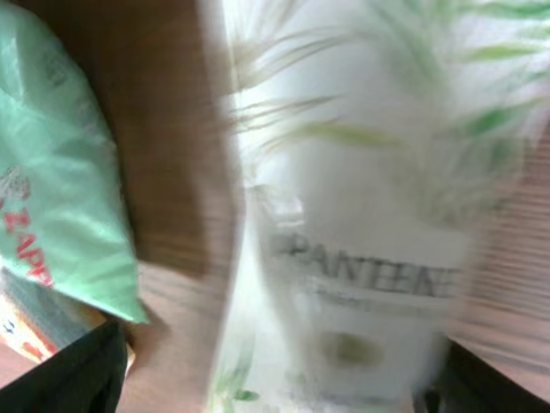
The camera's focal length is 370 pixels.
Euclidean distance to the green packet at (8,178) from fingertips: 91 millimetres
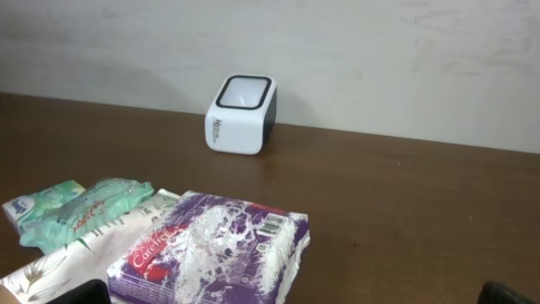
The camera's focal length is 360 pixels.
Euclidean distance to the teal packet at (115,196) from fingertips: 323 millimetres
